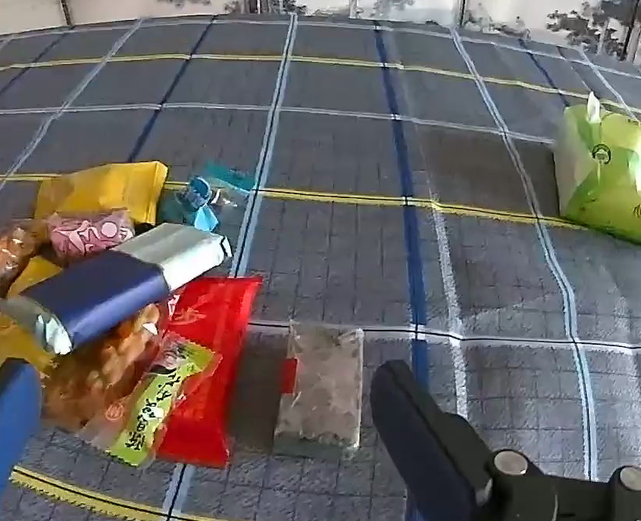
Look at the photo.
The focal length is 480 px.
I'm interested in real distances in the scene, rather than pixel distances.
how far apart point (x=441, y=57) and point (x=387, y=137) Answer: 195 mm.
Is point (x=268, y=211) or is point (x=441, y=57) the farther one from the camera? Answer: Point (x=441, y=57).
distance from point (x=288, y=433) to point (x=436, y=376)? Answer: 88 mm.
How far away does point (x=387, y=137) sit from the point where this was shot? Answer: 380 mm.
